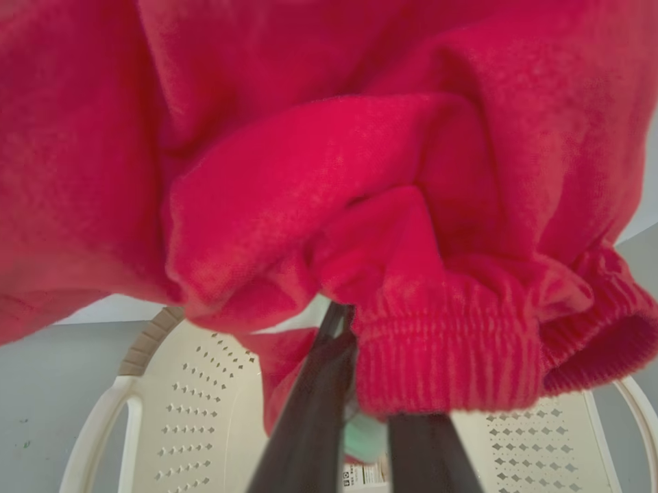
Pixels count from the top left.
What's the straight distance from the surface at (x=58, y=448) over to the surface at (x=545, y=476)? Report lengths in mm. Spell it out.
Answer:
Three hundred eighty-two millimetres
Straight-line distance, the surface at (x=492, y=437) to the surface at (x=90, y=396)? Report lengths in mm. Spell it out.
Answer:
Three hundred forty-nine millimetres
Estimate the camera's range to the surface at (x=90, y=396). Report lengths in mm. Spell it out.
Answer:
Three hundred one millimetres
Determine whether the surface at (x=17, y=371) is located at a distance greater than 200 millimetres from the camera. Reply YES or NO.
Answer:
YES
